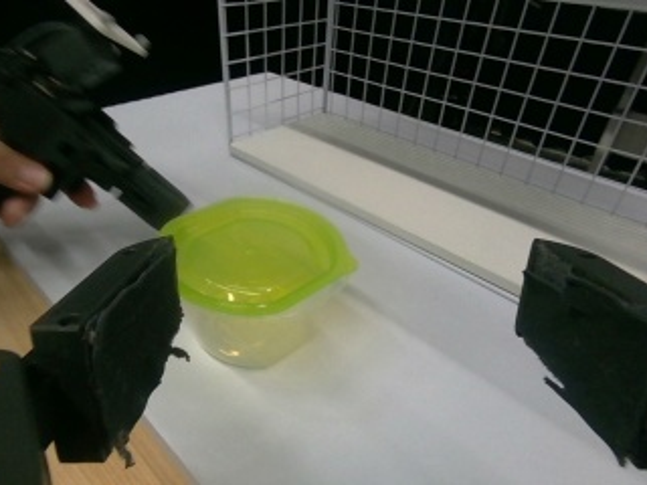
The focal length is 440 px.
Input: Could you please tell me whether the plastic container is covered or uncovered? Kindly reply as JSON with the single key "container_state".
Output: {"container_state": "covered"}
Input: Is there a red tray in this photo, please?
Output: No, there isn't.
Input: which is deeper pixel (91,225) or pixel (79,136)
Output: Pixel (91,225).
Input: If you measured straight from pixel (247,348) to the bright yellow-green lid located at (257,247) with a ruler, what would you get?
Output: 5.6 centimeters.
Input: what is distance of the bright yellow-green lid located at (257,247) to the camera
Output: 25.1 centimeters.
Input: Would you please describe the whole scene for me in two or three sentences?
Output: A clear plastic container with a yellow-green lid sits on a white surface, between two dark gripper fingers at the edges of the view. On the left, a hand is near a black device pointing toward the container. Behind it is a white wire grid with a pale base, against a dark background.
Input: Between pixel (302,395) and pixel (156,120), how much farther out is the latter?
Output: 31.0 centimeters.
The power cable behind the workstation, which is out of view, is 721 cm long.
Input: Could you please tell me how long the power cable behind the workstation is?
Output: The power cable is 721 cm long.
